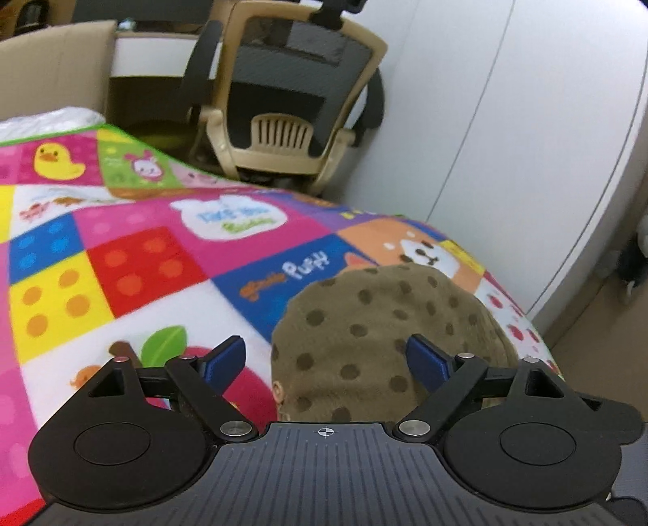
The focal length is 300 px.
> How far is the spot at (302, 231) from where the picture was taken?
378 mm or so.
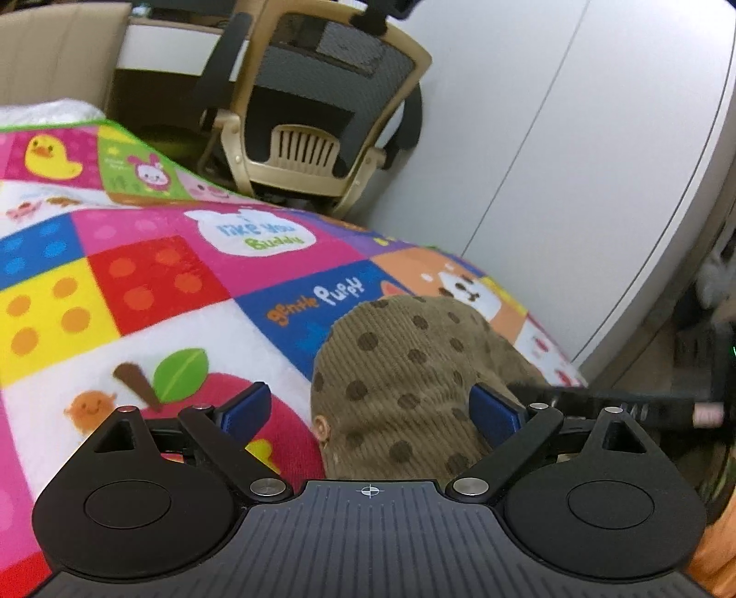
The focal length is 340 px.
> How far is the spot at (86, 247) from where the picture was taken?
209 mm or so.
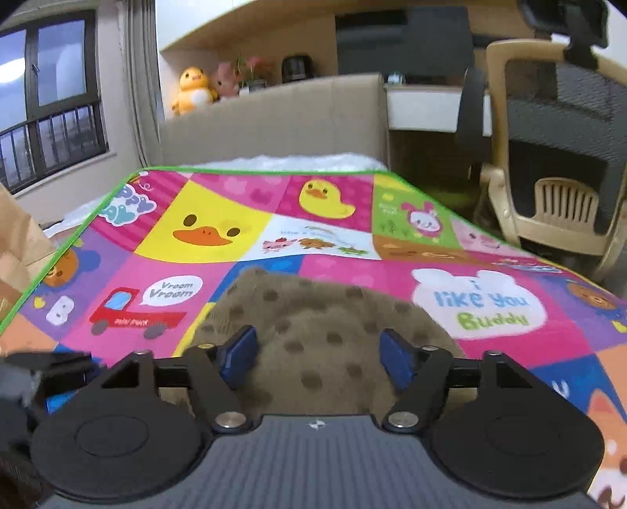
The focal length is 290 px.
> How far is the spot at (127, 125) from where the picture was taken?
1879 mm or so.
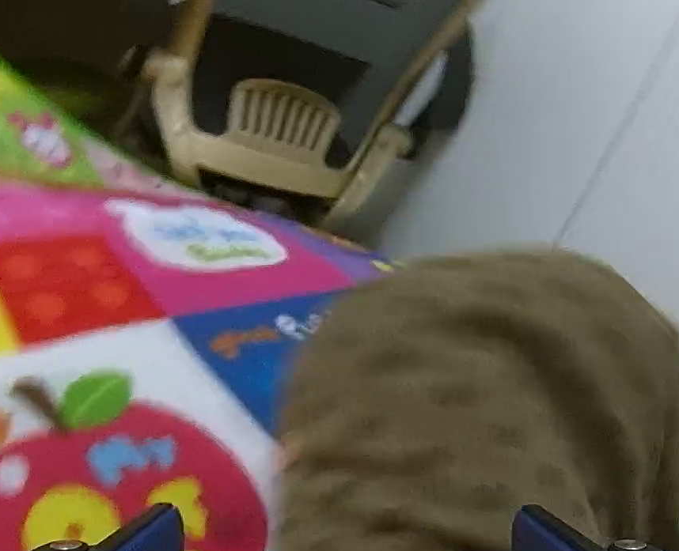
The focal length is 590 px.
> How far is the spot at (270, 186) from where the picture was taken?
995 mm or so.
